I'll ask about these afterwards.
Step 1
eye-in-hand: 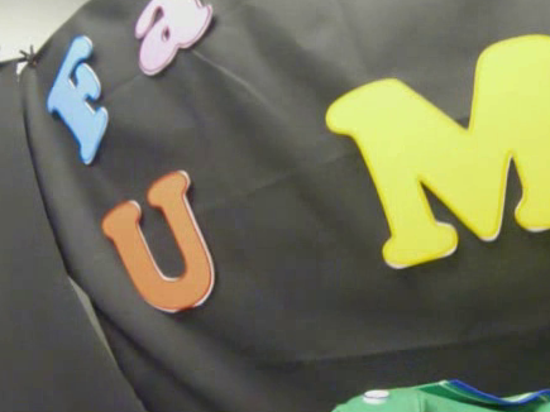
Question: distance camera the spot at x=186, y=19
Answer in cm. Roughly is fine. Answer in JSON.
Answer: {"answer_cm": 69}

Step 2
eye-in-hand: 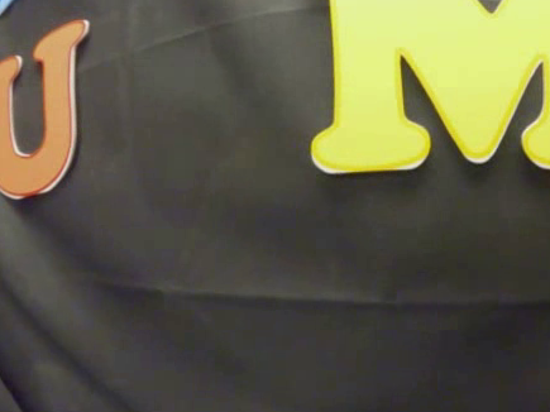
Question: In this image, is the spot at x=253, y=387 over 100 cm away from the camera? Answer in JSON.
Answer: {"answer": false}

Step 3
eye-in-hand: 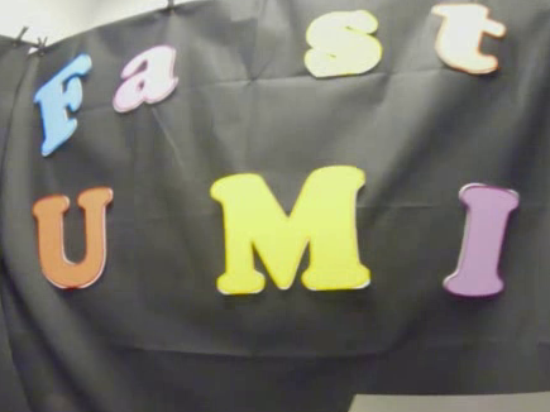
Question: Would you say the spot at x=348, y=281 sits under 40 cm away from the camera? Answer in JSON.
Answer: {"answer": false}

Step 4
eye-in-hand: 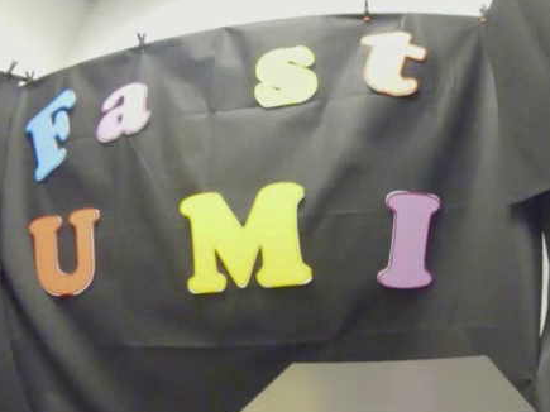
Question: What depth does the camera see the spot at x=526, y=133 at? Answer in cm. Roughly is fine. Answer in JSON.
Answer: {"answer_cm": 78}

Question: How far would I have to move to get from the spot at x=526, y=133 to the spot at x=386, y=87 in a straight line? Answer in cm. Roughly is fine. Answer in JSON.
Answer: {"answer_cm": 43}

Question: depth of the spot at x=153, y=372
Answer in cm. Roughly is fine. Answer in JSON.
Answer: {"answer_cm": 112}

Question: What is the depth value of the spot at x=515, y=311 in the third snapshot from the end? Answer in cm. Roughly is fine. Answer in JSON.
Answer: {"answer_cm": 38}

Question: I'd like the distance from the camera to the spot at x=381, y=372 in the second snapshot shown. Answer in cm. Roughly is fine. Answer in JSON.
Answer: {"answer_cm": 46}

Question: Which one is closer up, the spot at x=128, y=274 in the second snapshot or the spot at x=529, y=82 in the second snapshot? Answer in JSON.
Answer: {"answer": "spot at x=529, y=82 in the second snapshot"}

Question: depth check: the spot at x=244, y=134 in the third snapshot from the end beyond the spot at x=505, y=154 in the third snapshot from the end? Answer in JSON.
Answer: {"answer": true}

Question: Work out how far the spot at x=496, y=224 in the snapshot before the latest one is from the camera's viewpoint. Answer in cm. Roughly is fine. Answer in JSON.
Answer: {"answer_cm": 80}

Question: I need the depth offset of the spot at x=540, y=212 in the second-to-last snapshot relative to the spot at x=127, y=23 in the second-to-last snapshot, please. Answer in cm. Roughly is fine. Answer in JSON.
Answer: {"answer_cm": -38}

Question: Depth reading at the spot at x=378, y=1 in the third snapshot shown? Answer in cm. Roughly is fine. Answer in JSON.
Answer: {"answer_cm": 95}

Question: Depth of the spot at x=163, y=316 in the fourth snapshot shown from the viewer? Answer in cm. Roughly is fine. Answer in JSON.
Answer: {"answer_cm": 113}

